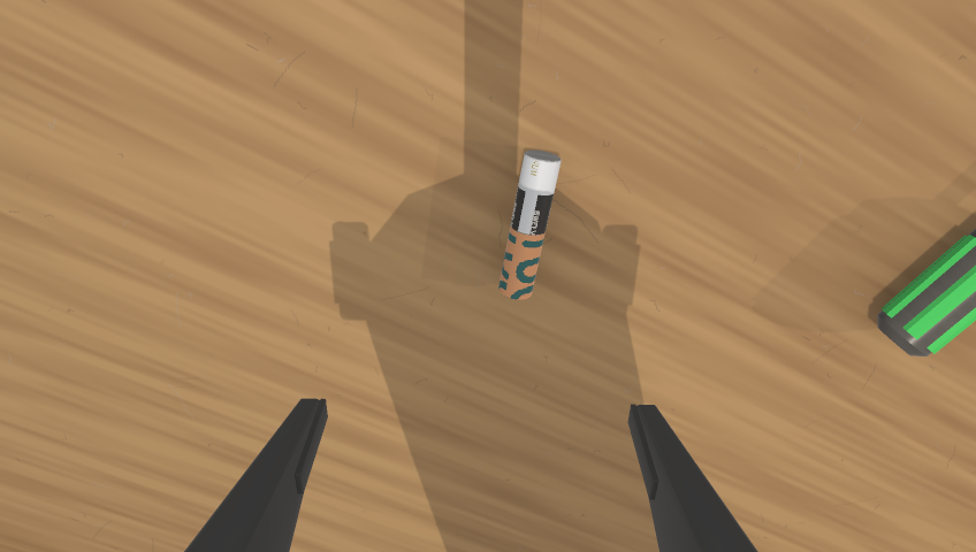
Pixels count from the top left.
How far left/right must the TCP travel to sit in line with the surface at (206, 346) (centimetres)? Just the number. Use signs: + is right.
-9.0
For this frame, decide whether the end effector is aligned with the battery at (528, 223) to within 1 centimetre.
No.
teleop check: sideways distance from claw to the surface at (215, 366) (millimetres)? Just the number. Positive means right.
-89
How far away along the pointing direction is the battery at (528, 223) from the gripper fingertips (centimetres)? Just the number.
6.2
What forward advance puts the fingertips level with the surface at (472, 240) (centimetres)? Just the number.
7.2
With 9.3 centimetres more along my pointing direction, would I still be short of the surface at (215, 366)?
No.
